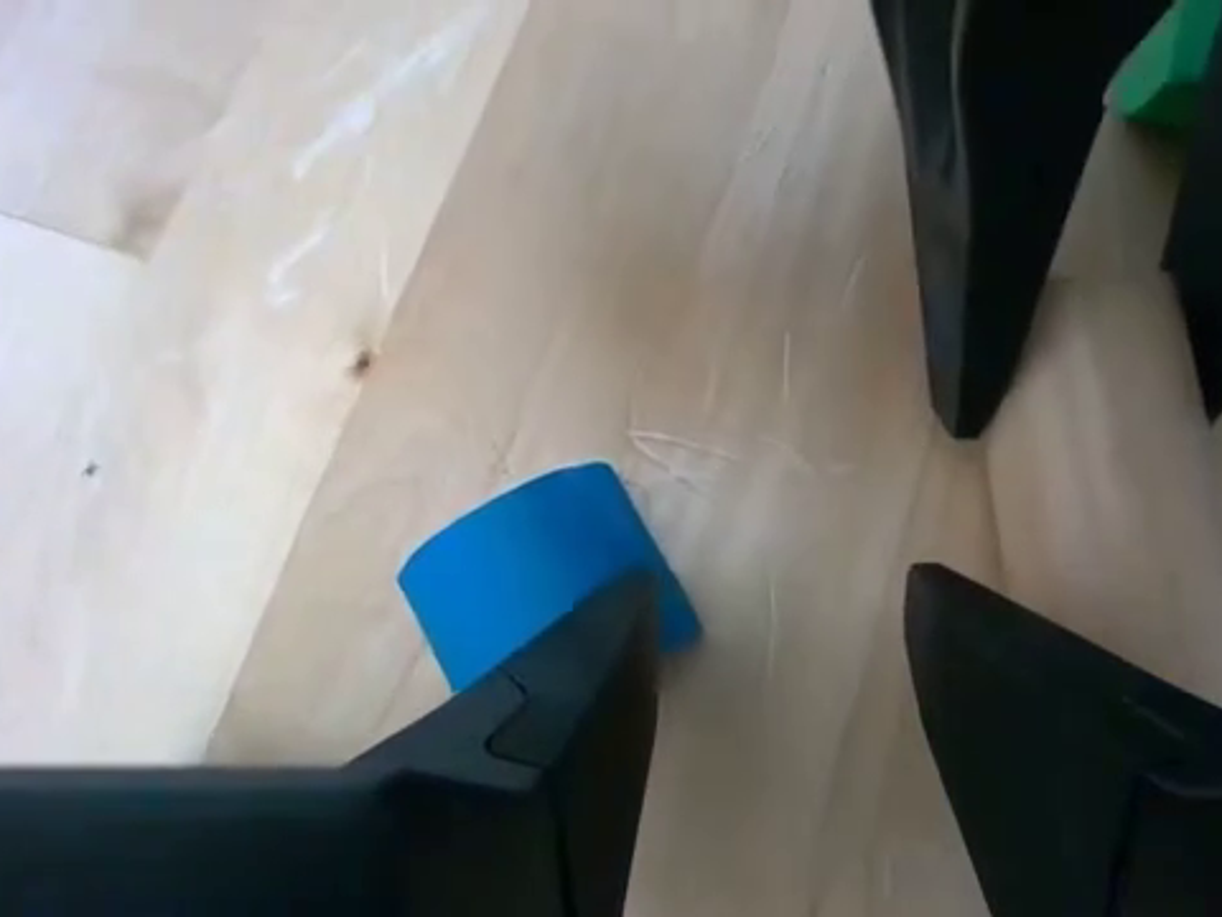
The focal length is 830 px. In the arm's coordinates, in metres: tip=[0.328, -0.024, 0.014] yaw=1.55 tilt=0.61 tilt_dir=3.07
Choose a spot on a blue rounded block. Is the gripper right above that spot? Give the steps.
Blue rounded block: pixel (523, 559)
Spot straight below the gripper: (762, 621)
Error right in the picture ≈ -0.034 m
Error up in the picture ≈ 0.007 m
Picture right, in the arm's axes = (cos(yaw), sin(yaw)) = (cos(1.55), sin(1.55)) = (0.021, 1.000)
Picture up, in the arm's axes = (-sin(yaw), cos(yaw)) = (-1.000, 0.021)
Move = error right × picture right + error up × picture up = -0.034 × (0.021, 1.000) + 0.007 × (-1.000, 0.021) = (-0.008, -0.034) m
New position = tip + move = (0.328, -0.024) + (-0.008, -0.034) = (0.320, -0.058) m
Length of the move = √((-0.008)² + (-0.034)²) = 0.035 m
Lined up (within 0.02 m)? 0.035 ≥ 0.02, so no
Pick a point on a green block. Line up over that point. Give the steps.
Green block: pixel (1157, 80)
Spot straight below the gripper: (762, 621)
Error right in the picture ≈ 0.066 m
Error up in the picture ≈ 0.088 m
Picture right, in the arm's axes = (cos(yaw), sin(yaw)) = (cos(1.55), sin(1.55)) = (0.021, 1.000)
Picture up, in the arm's axes = (-sin(yaw), cos(yaw)) = (-1.000, 0.021)
Move = error right × picture right + error up × picture up = 0.066 × (0.021, 1.000) + 0.088 × (-1.000, 0.021) = (-0.087, 0.068) m
New position = tip + move = (0.328, -0.024) + (-0.087, 0.068) = (0.241, 0.044) m
Length of the move = √((-0.087)² + 0.068²) = 0.110 m
Lined up already (within 0.02 m)? 0.110 ≥ 0.02, so no
